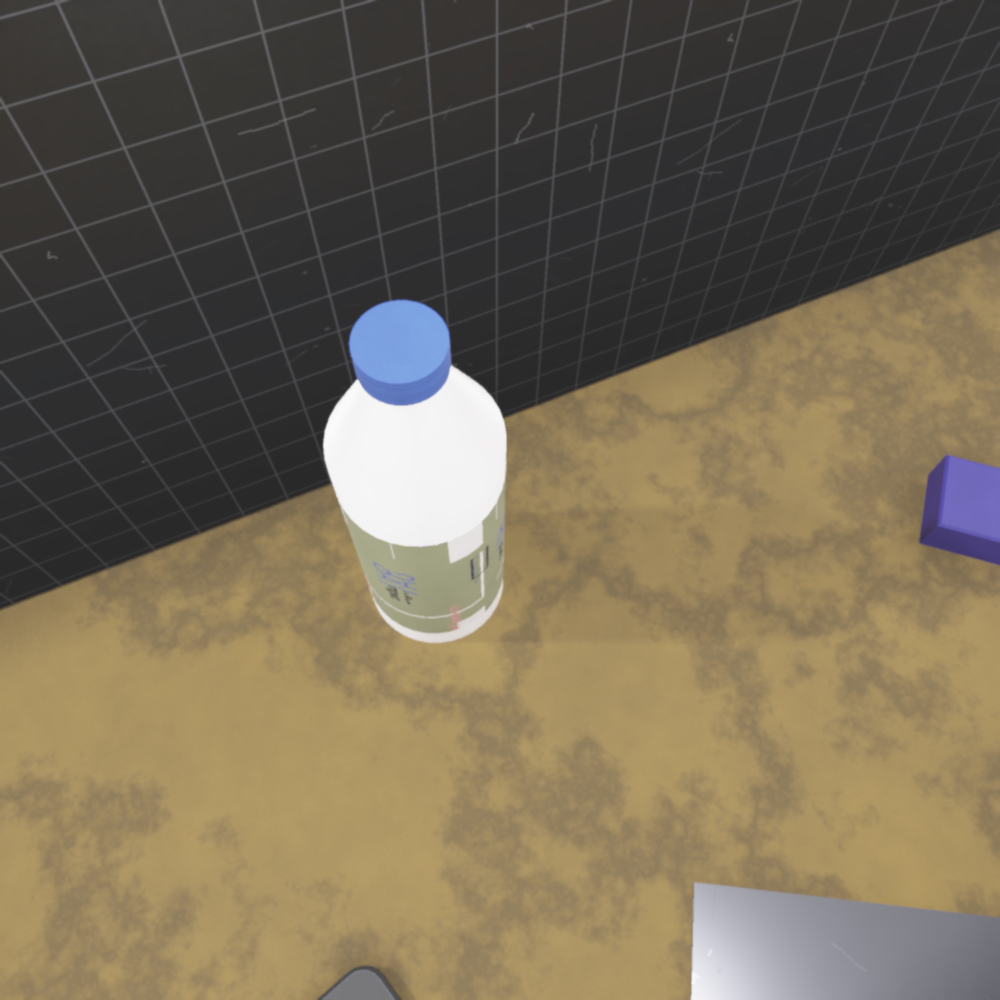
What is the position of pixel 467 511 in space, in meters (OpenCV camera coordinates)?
(-0.011, 0.004, 0.337)

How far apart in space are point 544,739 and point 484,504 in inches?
5.84

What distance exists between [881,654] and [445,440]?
0.265m

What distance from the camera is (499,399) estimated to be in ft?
2.407

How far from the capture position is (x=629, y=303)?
0.692m

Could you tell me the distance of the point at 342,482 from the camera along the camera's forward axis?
33.3 centimetres

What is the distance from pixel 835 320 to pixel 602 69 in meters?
0.189

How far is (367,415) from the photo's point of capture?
309 mm

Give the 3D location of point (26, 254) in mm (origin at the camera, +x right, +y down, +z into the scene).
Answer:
(-215, -112, 435)

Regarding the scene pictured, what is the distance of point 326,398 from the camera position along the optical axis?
2.082ft

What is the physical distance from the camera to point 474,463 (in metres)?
0.327

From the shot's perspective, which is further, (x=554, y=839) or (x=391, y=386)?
(x=554, y=839)

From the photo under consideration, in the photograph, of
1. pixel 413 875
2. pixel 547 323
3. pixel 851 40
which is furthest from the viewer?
pixel 547 323

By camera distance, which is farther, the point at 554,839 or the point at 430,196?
the point at 430,196

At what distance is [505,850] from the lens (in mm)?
421

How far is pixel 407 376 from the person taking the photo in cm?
28.3
